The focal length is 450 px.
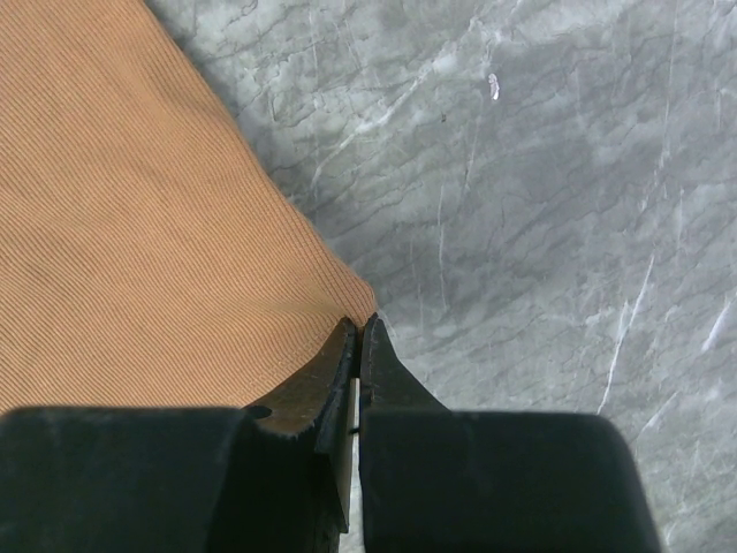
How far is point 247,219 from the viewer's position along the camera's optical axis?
153 millimetres

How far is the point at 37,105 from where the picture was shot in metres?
0.14

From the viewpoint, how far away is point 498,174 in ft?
0.56

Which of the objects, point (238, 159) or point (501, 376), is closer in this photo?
point (238, 159)

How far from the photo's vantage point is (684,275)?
0.20 meters

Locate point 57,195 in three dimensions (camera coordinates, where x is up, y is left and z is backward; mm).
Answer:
(27, 107, -150)

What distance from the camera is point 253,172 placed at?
5.94 inches

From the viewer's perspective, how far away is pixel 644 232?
186 millimetres

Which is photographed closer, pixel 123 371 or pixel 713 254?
pixel 123 371

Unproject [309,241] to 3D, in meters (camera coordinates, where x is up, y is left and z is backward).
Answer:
(0.011, 0.023, -0.152)

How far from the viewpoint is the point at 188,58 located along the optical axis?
0.15 metres

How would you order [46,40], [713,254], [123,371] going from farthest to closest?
1. [713,254]
2. [123,371]
3. [46,40]

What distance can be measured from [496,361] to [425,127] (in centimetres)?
10.2

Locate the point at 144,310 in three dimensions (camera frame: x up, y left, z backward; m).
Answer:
(-0.013, 0.084, -0.162)

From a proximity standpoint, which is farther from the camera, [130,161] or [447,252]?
[447,252]

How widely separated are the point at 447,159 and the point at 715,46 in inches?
4.32

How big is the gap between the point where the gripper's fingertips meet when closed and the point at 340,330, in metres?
0.02

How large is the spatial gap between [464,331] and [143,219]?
0.423 feet

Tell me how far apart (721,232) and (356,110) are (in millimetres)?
162

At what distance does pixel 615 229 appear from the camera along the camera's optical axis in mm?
184

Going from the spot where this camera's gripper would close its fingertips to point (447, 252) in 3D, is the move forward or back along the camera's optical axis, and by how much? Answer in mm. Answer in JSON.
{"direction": "forward", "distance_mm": 29}

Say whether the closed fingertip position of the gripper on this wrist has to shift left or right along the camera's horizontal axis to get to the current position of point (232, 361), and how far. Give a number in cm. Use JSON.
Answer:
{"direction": "left", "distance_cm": 5.0}

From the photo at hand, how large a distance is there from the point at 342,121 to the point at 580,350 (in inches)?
5.53

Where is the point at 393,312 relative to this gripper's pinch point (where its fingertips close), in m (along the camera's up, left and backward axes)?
(0.003, -0.011, -0.034)

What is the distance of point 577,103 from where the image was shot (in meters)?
0.17

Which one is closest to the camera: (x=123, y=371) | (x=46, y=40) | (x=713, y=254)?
(x=46, y=40)

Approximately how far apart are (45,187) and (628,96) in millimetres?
210
